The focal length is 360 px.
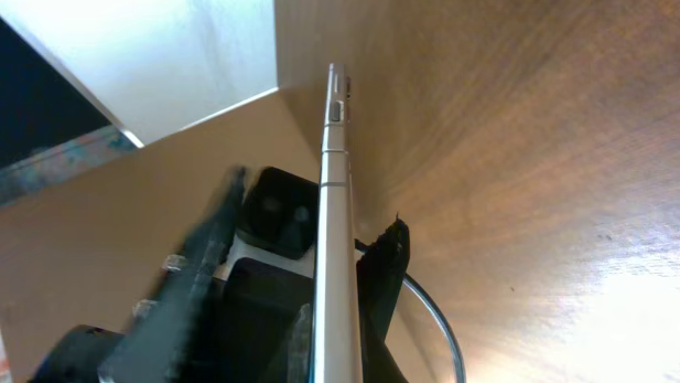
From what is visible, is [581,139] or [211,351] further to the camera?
[581,139]

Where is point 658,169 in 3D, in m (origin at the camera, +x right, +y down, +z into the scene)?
(0.174, -0.012, 0.193)

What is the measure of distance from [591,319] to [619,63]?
0.669ft

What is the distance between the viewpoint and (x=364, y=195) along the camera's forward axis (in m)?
0.670

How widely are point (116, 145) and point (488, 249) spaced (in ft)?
2.862

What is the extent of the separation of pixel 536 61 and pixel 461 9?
75 mm

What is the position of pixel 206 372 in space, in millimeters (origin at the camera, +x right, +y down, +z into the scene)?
(-49, 67, 131)

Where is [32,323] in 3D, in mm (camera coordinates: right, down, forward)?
(-645, 277, 745)

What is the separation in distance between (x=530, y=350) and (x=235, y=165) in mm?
710

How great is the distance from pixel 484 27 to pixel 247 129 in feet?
2.383

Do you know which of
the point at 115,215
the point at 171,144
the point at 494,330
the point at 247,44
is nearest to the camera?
the point at 494,330

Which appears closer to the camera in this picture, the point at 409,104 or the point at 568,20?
the point at 568,20

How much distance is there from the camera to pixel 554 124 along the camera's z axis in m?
0.239

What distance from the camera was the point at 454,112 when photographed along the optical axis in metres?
0.328

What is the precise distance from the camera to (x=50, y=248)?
0.783 m

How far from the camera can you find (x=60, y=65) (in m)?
0.559

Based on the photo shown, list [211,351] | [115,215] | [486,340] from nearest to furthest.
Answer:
[211,351] < [486,340] < [115,215]

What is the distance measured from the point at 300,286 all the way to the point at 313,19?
47.0 cm

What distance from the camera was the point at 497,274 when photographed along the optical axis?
378mm

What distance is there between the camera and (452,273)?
1.561 ft

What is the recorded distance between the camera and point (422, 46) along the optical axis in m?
0.329

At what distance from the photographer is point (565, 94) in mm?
222

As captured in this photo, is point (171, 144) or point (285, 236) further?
point (171, 144)
